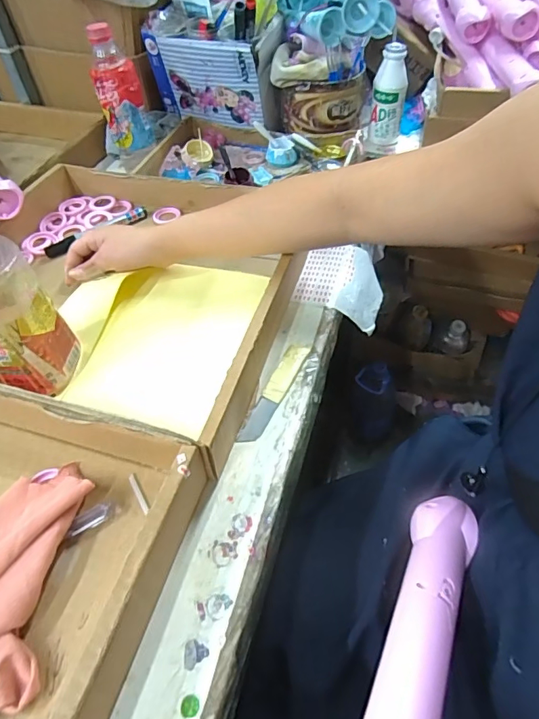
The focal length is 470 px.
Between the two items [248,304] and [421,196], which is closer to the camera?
[421,196]

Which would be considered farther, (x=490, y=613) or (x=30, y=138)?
(x=30, y=138)

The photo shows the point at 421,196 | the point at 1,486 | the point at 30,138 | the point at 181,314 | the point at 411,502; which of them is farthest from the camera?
the point at 30,138

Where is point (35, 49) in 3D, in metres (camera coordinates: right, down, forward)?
(-0.370, -0.492, 0.667)

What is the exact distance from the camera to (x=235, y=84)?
2.045ft

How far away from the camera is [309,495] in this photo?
51.0 cm

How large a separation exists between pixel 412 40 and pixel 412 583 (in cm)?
79.0

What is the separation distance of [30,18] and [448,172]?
27.63 inches

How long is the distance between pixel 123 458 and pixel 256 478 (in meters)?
0.109

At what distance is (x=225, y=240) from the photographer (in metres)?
0.471

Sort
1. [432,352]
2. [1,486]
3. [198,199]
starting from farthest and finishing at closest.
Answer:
[432,352] → [198,199] → [1,486]

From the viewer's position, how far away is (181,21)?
24.49 inches

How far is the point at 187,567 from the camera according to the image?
356 mm

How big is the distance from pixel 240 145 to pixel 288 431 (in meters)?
0.516

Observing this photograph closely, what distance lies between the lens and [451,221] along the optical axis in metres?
0.316

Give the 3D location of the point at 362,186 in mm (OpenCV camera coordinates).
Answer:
(80, -150, 377)

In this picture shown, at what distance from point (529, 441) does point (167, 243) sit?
0.375 meters

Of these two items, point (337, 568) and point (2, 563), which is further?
point (337, 568)

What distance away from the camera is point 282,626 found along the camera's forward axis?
433 millimetres

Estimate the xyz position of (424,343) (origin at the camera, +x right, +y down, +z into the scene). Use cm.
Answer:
(35.1, -4.6, 104.8)

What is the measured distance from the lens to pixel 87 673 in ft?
0.902

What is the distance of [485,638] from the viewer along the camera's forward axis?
34.1cm

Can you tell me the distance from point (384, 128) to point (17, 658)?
0.727 metres
